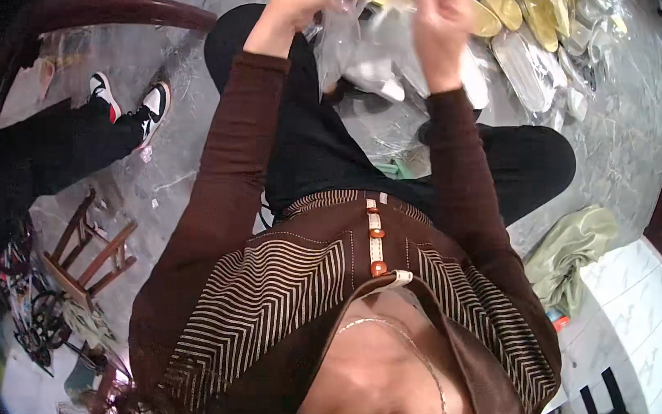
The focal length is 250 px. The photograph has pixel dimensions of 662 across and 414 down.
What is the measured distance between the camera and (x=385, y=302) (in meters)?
0.207

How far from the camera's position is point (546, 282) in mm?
1027

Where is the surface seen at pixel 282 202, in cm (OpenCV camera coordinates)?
(-8.0, -0.8, 41.3)

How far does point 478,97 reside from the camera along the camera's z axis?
619 mm

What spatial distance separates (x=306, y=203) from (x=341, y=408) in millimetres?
311

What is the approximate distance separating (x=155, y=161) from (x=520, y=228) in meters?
1.596

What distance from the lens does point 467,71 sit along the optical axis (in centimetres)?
57.6

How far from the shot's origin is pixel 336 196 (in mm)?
386

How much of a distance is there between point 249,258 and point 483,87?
778mm

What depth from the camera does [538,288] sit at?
1047mm

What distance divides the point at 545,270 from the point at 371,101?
126.1 cm

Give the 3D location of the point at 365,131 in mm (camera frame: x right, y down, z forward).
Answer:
(108, -241, 772)

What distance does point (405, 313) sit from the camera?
0.628 ft

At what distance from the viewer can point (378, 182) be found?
1.360ft

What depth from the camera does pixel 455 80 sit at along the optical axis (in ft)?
0.751

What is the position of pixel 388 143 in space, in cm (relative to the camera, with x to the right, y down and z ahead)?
(18.4, -20.8, 79.0)
